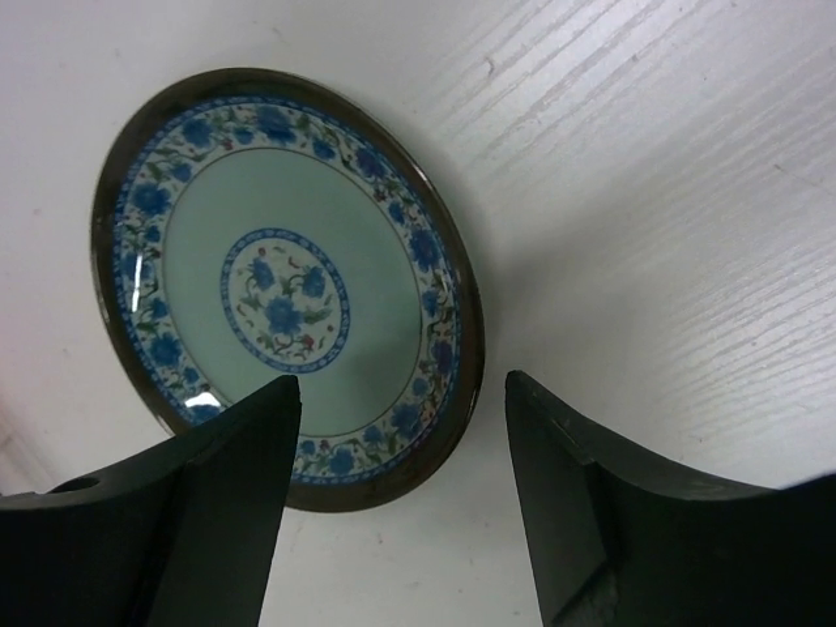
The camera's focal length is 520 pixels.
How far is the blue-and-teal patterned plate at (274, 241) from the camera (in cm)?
17.5
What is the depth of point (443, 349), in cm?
16.2
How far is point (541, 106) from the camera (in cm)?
13.8
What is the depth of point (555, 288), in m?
0.152
